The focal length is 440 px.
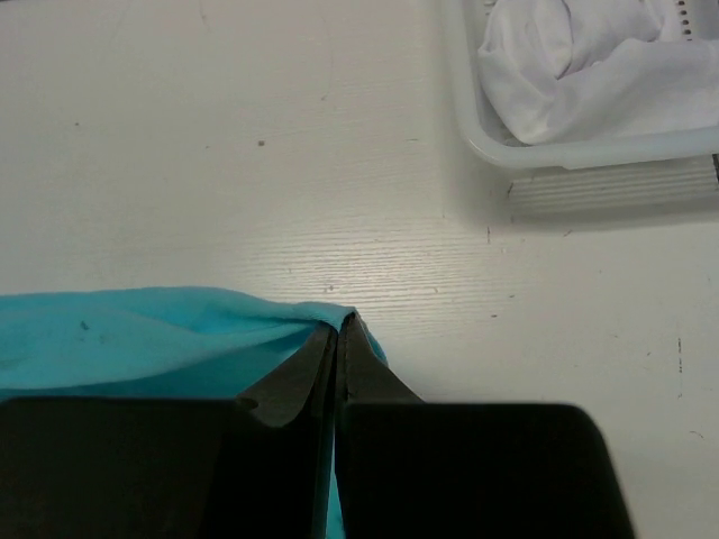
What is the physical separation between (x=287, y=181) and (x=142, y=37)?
0.779 ft

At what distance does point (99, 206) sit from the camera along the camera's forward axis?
1.427ft

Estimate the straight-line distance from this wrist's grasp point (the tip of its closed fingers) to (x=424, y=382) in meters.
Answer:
0.232

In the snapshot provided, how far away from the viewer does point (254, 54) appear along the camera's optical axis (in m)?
0.437

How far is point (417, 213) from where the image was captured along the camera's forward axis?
386 millimetres

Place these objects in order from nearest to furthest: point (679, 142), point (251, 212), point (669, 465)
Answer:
point (679, 142) < point (669, 465) < point (251, 212)

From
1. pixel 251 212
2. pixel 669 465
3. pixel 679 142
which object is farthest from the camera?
pixel 251 212

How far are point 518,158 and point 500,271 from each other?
0.117 metres

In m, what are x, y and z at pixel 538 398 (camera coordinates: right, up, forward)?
(0.142, -0.097, 0.347)

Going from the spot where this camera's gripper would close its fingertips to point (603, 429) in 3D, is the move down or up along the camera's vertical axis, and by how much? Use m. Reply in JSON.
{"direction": "down", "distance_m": 0.102}

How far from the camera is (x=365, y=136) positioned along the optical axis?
405 mm

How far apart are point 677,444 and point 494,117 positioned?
0.957 feet

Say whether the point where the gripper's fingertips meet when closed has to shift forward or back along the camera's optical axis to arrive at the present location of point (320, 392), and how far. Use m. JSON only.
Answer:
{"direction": "back", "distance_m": 0.065}

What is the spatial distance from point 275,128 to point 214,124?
0.065 m

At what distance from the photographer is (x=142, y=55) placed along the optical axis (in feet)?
1.500

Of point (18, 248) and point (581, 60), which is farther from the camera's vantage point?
point (18, 248)

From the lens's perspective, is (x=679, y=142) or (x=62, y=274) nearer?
(x=679, y=142)

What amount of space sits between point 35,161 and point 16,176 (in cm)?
2.6

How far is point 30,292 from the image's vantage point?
430 mm

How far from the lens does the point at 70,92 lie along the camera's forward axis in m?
0.463

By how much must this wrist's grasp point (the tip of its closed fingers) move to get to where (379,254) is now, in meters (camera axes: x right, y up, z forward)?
(0.023, 0.036, 0.236)

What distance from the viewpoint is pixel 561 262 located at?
0.362 m

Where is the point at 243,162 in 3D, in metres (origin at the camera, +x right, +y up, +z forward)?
(-0.111, 0.109, 0.419)

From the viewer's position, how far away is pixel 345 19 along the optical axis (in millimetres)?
429

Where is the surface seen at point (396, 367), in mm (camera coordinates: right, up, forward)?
(30, -76, 367)

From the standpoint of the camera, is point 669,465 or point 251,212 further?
point 251,212

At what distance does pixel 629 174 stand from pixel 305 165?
0.923ft
